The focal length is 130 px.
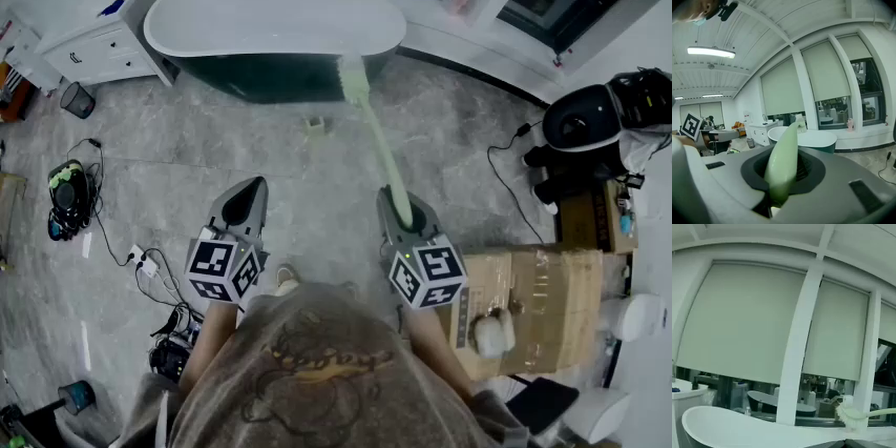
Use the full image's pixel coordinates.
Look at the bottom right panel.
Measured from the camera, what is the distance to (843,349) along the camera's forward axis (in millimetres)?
1519

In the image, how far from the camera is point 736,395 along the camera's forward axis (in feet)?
5.904

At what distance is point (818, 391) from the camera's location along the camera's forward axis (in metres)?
1.568

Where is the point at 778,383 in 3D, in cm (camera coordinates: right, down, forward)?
(-8.1, 52.7, 146.8)

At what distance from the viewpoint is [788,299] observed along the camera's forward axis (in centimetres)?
177.0

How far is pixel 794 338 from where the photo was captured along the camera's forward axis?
4.854 feet

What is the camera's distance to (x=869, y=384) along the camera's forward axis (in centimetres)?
118.3

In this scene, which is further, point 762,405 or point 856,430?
point 762,405

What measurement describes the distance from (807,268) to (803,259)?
0.426ft

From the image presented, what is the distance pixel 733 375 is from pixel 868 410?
1656 millimetres

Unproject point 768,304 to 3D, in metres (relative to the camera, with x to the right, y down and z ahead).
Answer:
(-0.197, -0.390, 1.771)

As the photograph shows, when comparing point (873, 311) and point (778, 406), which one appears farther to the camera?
point (873, 311)

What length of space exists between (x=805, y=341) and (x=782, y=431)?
99.8 cm

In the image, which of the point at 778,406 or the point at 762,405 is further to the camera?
the point at 762,405

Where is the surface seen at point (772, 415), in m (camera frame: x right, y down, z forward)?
(-0.234, 1.077, 1.673)

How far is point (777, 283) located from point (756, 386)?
1401 mm

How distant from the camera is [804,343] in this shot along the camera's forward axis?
4.767ft

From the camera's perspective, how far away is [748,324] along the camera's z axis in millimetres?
1719

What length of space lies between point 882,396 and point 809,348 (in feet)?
4.675

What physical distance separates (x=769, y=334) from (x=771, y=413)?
1129mm

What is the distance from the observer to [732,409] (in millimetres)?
1737
